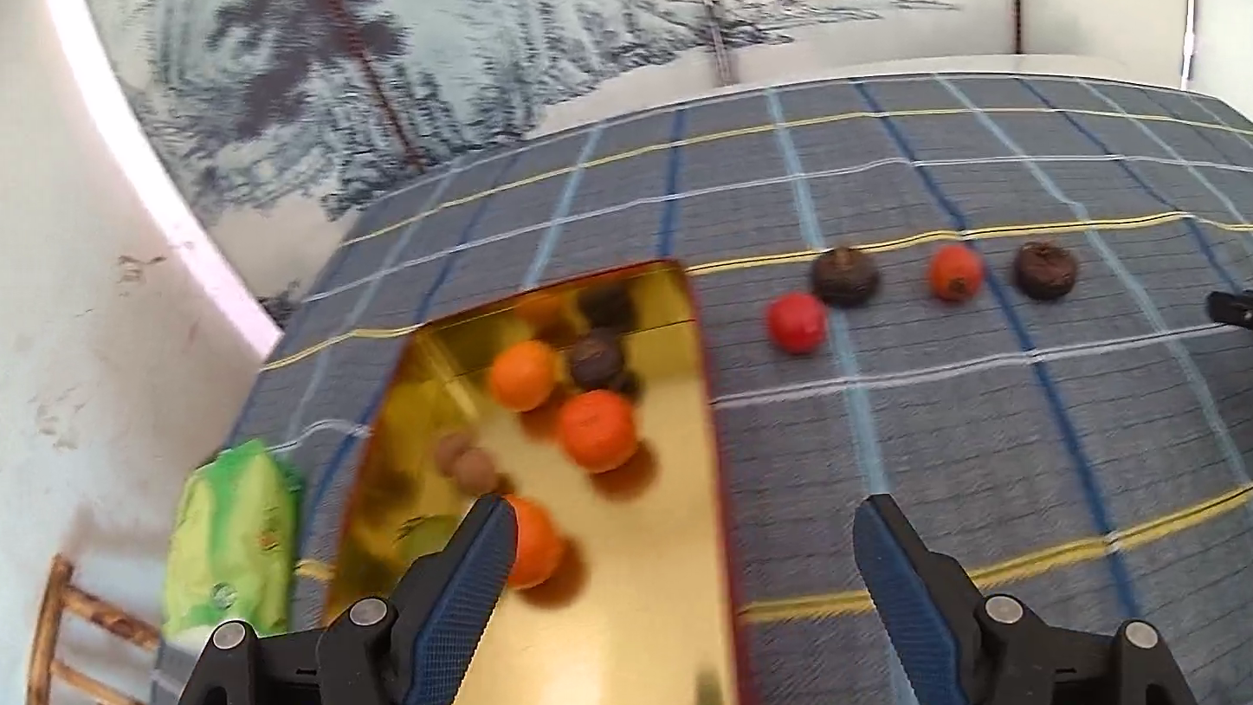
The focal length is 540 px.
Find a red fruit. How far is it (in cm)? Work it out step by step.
Position in the image: (796, 322)
Edge pixels: (796, 291), (796, 355)
Apparent size = 355 - 291 = 64 px
Actual size ~ 3.3 cm
Depth = focal length * actual size / apparent size = 540 * 3.3 / 64 = 27.8 cm
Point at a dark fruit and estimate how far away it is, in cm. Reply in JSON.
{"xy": [597, 360], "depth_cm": 28.0}
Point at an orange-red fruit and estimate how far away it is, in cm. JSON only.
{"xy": [955, 273], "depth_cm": 26.3}
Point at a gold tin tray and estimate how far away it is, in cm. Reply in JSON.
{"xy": [602, 681], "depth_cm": 18.7}
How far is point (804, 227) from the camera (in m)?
0.358
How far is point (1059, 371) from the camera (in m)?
0.229
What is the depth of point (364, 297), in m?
0.460
